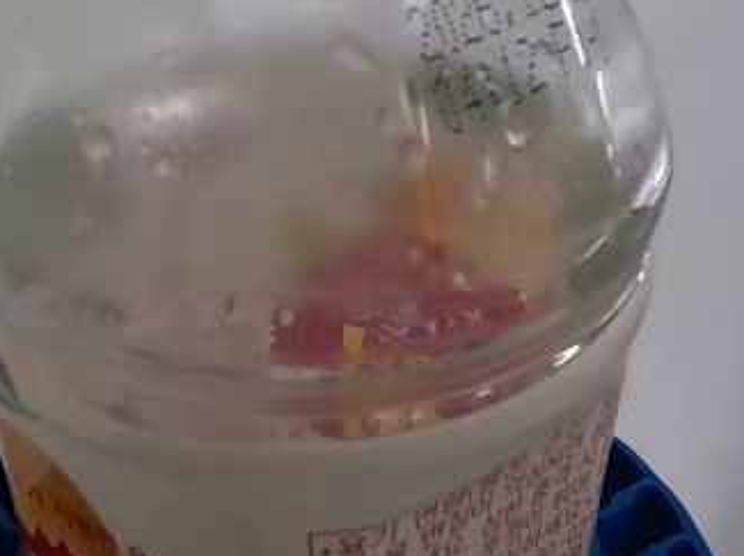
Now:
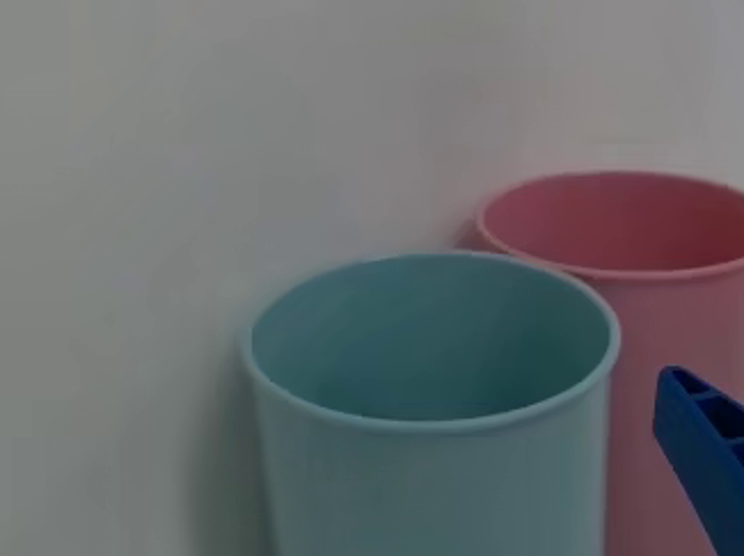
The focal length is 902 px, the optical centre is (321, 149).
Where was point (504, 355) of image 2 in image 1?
out of view
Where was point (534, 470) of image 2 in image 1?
out of view
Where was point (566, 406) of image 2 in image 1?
out of view
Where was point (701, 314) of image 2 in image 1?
out of view
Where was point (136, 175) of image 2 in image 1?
out of view
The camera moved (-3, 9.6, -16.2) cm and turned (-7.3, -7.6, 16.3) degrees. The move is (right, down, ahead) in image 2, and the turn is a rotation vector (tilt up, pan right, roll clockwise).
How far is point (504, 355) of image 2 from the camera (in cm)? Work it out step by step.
Match in image 1: out of view, so can't triangulate
Depth by eye ≈ 47.2 cm
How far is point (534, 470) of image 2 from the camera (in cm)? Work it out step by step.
Match in image 1: out of view, so can't triangulate
Depth by eye ≈ 34.6 cm
